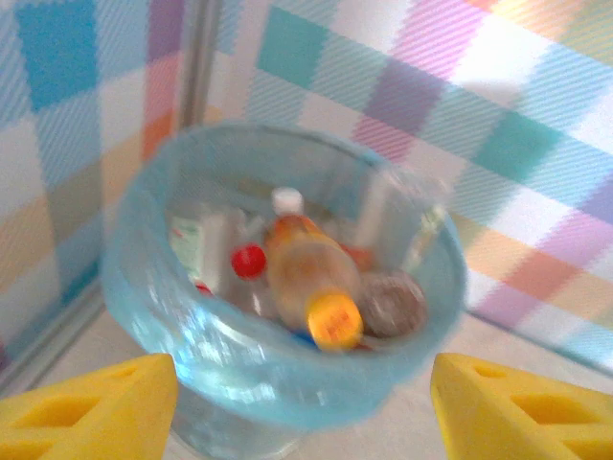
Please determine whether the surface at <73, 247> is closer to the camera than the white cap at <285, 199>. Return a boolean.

False

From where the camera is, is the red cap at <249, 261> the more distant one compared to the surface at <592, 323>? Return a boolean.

False

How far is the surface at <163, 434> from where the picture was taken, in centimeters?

Approximately 8.6 cm.

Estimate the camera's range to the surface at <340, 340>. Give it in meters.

It's roughly 0.207 m from the lens.

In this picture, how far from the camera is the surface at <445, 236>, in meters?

Roughly 0.329 m from the viewpoint.

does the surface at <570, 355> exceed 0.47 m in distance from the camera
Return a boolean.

True

